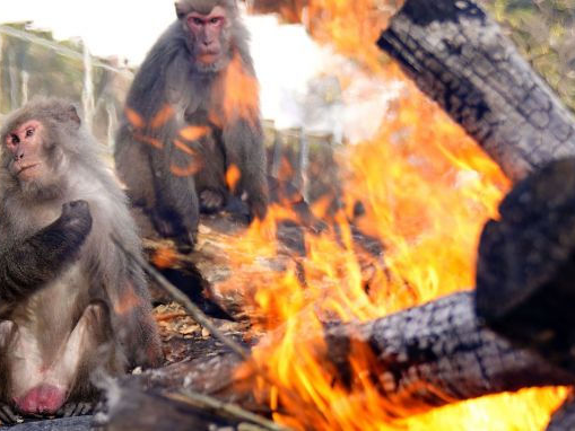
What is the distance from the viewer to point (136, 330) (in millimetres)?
5093

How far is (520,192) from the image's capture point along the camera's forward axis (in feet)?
6.74

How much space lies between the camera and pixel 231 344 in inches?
96.3

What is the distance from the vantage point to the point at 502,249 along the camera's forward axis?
2043 mm

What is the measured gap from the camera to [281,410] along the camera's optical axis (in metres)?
2.78

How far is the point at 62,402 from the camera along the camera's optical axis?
487 cm

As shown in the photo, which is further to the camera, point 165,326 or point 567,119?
point 165,326

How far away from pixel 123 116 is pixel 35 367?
2917 mm

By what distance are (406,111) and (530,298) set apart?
12.9ft

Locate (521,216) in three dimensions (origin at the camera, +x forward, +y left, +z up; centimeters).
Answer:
(202, -56, 0)

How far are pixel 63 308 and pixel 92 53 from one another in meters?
13.7

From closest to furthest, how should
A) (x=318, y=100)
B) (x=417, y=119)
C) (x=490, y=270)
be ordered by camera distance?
1. (x=490, y=270)
2. (x=417, y=119)
3. (x=318, y=100)

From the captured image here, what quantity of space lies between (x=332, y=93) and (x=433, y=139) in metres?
13.4

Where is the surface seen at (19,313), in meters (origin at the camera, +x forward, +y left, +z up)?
(4.90, 1.56, -0.57)

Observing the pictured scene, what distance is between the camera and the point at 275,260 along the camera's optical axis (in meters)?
6.43

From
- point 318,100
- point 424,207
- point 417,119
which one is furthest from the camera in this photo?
point 318,100

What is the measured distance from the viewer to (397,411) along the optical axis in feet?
9.17

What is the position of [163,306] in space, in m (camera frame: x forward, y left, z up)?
(6.73, 0.99, -0.73)

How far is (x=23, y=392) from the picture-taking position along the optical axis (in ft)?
16.0

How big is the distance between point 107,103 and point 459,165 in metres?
15.3

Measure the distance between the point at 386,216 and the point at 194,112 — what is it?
131 inches

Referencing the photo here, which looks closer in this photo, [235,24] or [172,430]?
[172,430]

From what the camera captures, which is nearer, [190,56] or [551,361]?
[551,361]
